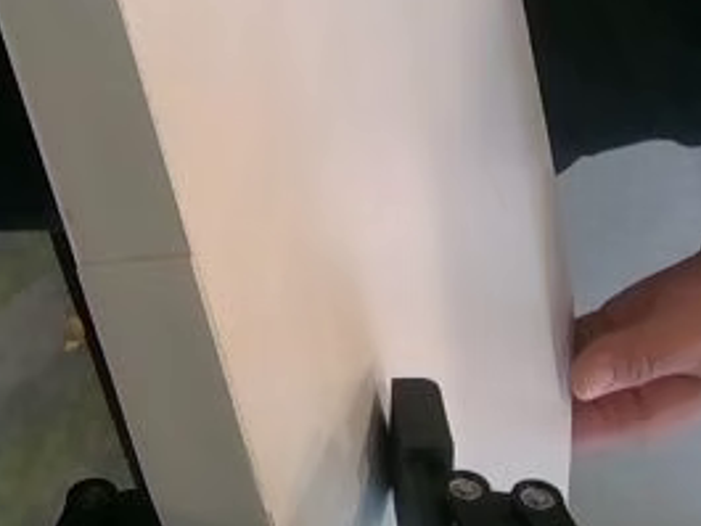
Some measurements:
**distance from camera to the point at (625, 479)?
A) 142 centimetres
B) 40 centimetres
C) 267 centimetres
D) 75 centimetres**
A

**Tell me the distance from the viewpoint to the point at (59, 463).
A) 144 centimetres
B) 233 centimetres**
A

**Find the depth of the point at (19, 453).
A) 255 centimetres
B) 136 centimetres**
B

